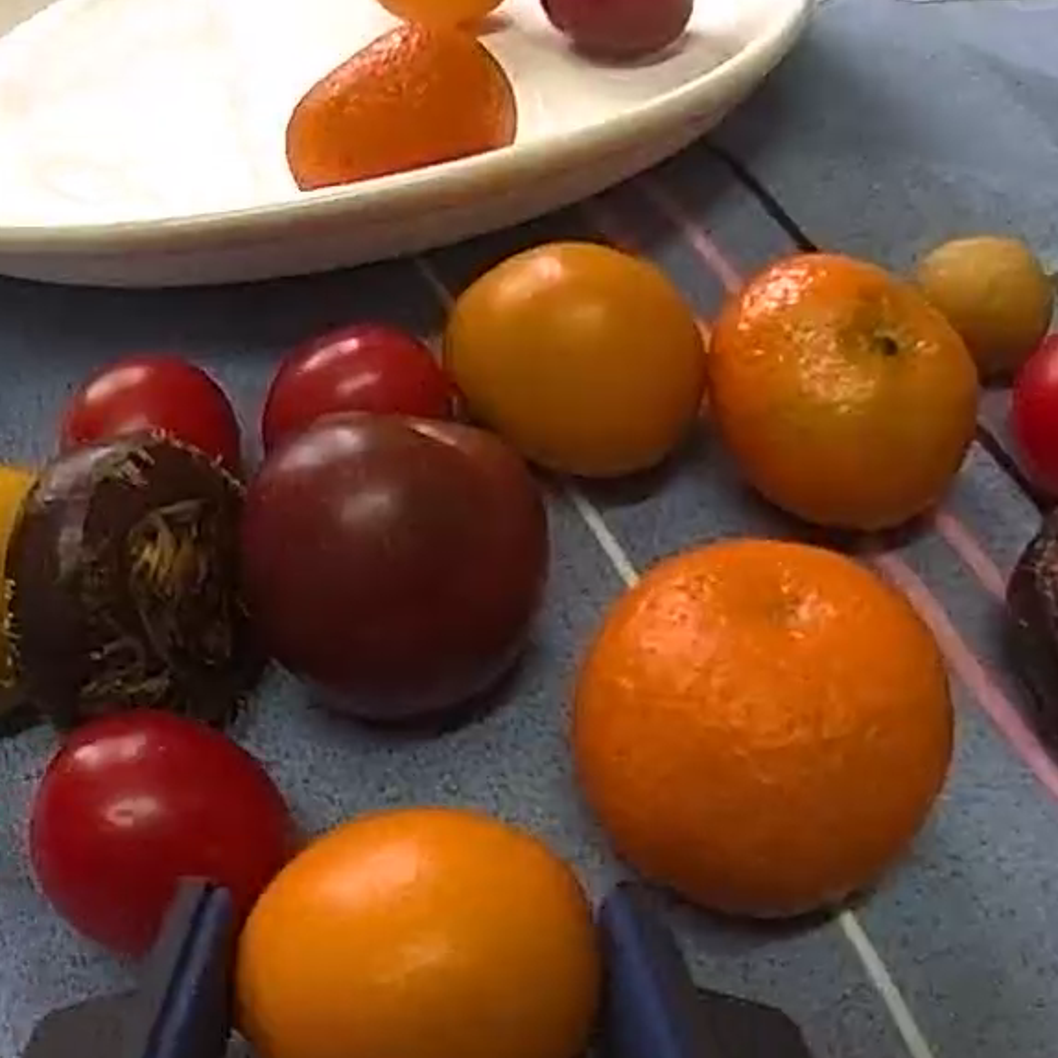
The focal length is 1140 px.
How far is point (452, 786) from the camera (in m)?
0.151
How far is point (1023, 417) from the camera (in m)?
0.163
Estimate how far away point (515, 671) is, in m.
0.161
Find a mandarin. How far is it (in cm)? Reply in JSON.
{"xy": [406, 107], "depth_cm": 18.4}
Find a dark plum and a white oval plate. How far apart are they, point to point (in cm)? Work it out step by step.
Dark plum: at (397, 564), depth ≈ 13.7 cm
White oval plate: at (61, 30), depth ≈ 29.7 cm
Difference in the image plane ≈ 20.2 cm
Depth difference = 29.7 - 13.7 = 16.0 cm
Straight-line distance = √(difference in the image plane² + depth difference²) = √(20.2² + 16.0²) = 25.8 cm
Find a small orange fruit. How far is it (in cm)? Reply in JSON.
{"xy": [415, 979], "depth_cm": 10.2}
